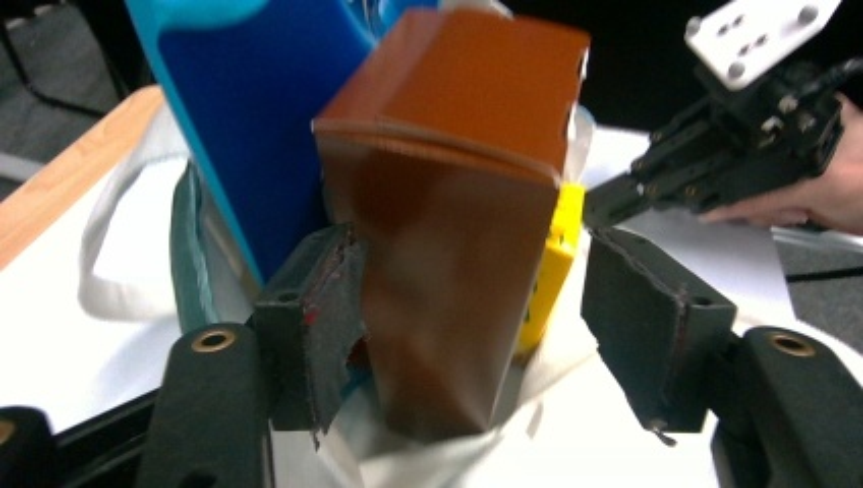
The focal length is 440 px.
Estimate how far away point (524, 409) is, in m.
0.194
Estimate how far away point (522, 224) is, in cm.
10.2
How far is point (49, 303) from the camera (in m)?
0.276
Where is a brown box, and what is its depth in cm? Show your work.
Position in the image: (442, 125)
Edge pixels: (327, 198), (543, 242)
Span in pixels = √((543 - 327)² + (242 - 198)²) = 220 px
Physical span ≈ 5.3 cm
Depth = focal length × physical span / span in pixels = 440 × 5.3 / 220 = 10.6 cm
